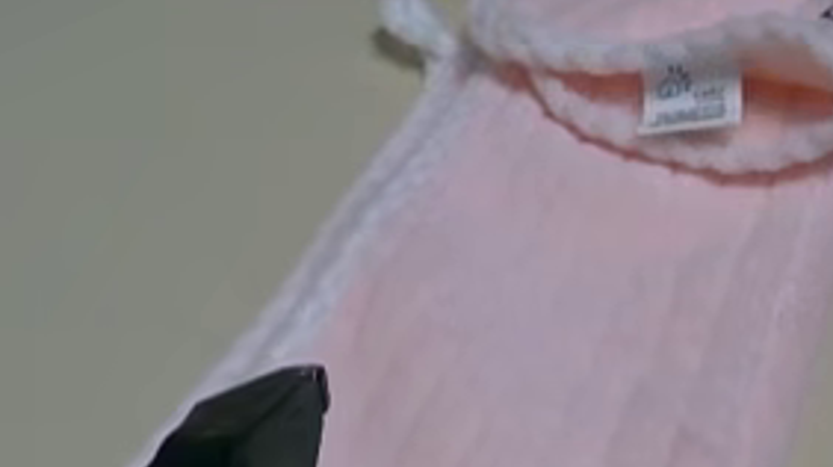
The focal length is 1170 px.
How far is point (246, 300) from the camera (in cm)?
29.0
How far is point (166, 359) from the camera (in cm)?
27.7
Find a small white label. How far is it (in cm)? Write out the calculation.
Position in the image: (683, 96)
Opposite edges: (645, 101), (739, 91)
Size in the image = sqrt((739 - 645)**2 + (101 - 91)**2) = 95 px
Real size ~ 2.4 cm
Depth = focal length * real size / size in the image = 1170 * 2.4 / 95 = 29.6 cm
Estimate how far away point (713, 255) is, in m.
0.283
